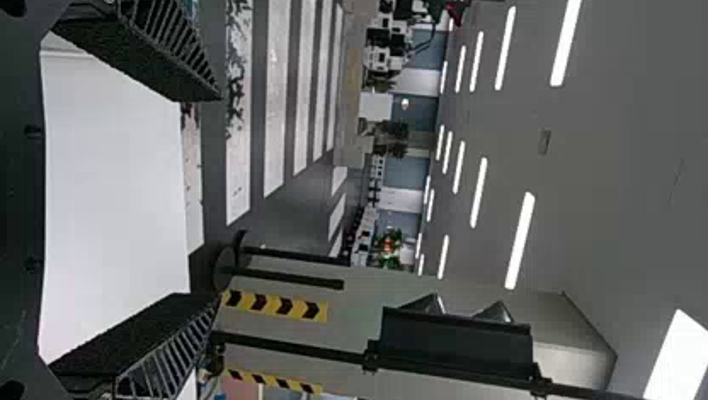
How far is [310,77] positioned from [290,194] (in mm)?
1454

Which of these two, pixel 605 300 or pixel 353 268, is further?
pixel 353 268

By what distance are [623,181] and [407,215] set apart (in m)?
12.887

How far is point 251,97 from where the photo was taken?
2.792 meters

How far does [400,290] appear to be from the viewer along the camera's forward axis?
3006mm

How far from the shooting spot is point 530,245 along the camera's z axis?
3942mm

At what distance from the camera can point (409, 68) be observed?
14.341 metres

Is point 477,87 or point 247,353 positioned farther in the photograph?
point 477,87

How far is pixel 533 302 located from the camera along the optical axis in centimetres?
293.8

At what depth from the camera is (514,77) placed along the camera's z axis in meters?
5.262

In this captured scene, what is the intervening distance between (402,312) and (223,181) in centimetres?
149.9

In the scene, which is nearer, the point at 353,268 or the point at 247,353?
the point at 247,353

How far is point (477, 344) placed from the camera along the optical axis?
174.6 cm

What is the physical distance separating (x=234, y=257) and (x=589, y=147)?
2957 millimetres

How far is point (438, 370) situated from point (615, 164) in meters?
2.033

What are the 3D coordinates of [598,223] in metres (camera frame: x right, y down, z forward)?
(1.831, 0.179, 2.745)

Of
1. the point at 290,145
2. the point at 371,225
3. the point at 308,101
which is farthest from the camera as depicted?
the point at 371,225

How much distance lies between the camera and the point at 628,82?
101.92 inches

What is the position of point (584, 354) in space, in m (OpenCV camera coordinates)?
(1.501, 1.009, 2.386)

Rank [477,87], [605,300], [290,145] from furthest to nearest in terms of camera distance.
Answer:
[477,87], [290,145], [605,300]

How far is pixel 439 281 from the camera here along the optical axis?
3.181 m

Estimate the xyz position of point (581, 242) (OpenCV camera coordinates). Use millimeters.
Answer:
(1822, 342, 2941)

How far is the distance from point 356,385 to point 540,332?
1.346 m
